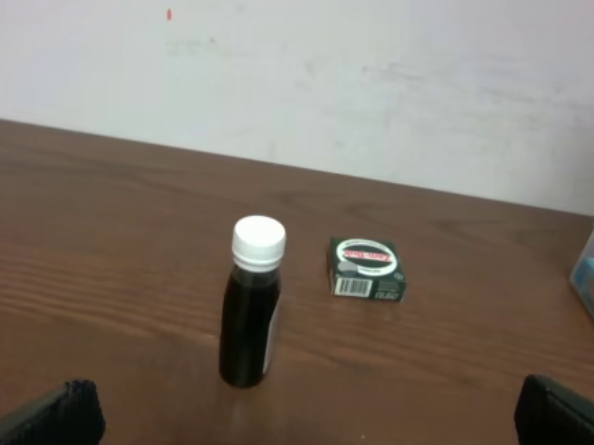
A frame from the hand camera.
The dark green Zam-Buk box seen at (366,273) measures 6.6 cm across.
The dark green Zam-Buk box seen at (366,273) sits 38.1 cm from the camera.
